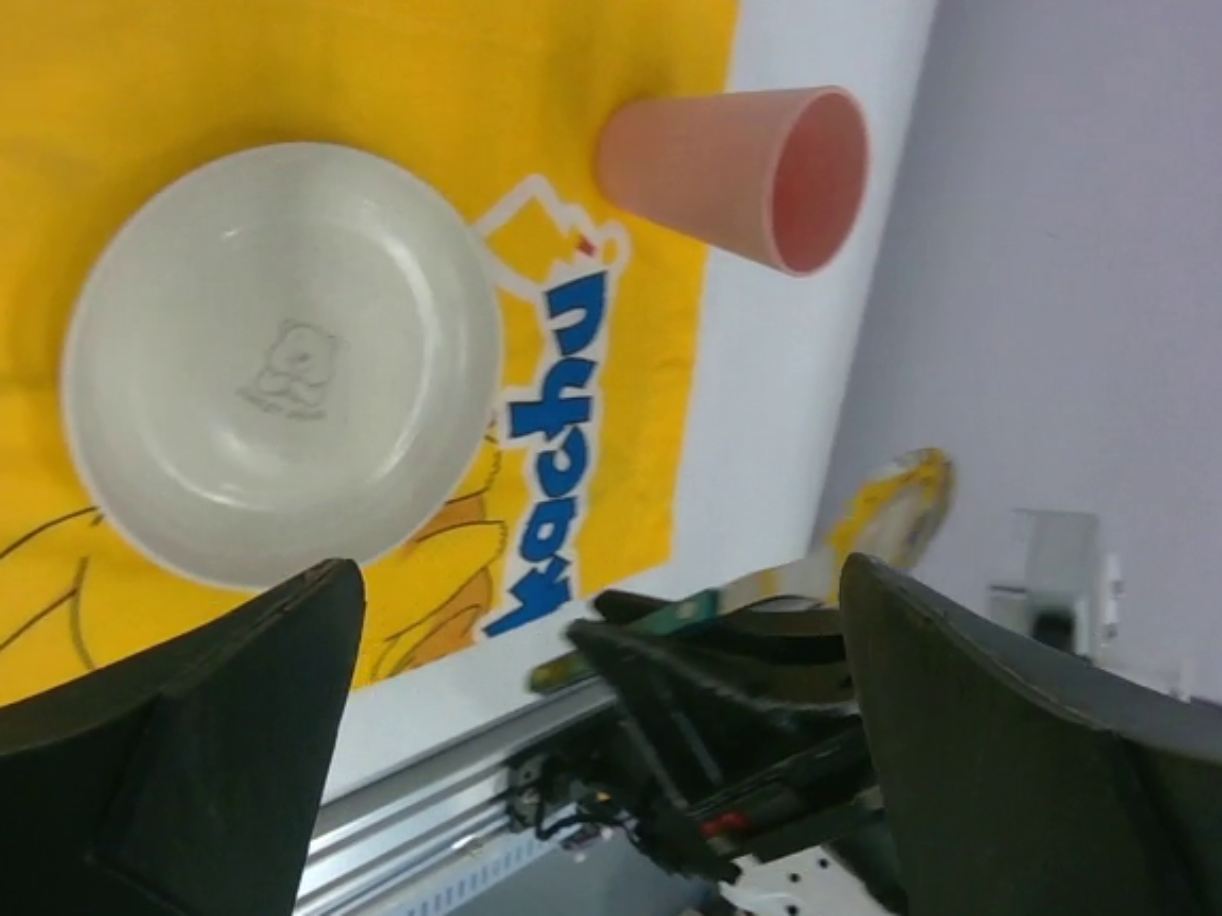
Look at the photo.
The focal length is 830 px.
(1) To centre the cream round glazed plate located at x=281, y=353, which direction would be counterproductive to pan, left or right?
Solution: right
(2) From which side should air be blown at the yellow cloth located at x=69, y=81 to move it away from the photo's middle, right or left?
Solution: right
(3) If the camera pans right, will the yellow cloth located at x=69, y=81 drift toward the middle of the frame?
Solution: no
